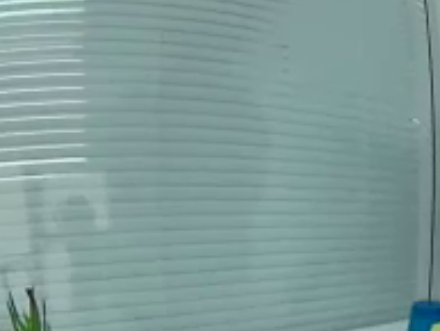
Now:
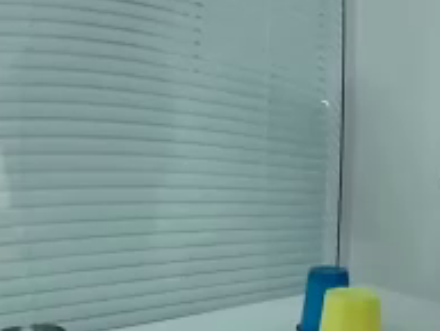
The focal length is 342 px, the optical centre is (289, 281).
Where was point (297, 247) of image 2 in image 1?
[393, 273]
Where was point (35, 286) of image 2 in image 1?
[168, 309]
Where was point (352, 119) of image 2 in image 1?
out of view
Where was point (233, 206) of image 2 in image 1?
[336, 237]
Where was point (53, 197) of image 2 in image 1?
[184, 234]
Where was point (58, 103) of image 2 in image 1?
[185, 153]
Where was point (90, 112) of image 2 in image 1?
[213, 160]
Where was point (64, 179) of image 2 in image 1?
[194, 218]
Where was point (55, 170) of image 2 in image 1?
[186, 210]
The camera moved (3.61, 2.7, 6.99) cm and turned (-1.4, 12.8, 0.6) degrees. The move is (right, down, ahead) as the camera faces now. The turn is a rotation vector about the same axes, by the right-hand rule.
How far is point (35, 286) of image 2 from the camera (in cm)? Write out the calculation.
Same point in image 1: (168, 309)
Lens distortion: too large to triangulate
Depth ≈ 39.0 cm
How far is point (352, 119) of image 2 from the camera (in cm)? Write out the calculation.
Same point in image 1: out of view, so can't triangulate
Depth ≈ 65.6 cm
